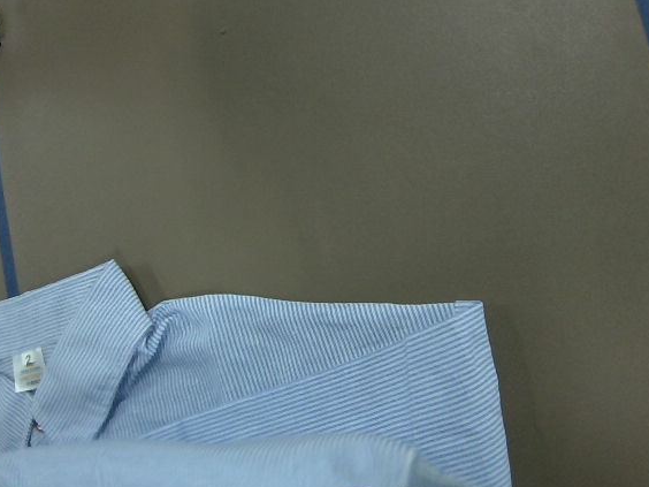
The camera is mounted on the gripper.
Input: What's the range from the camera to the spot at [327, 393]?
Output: Roughly 0.283 m.
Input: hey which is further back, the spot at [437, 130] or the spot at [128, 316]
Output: The spot at [128, 316].
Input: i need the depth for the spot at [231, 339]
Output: Roughly 0.299 m.
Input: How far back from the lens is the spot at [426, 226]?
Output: Roughly 0.273 m.
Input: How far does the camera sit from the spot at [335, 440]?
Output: Roughly 0.215 m.
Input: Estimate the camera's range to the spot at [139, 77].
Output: Roughly 0.334 m.
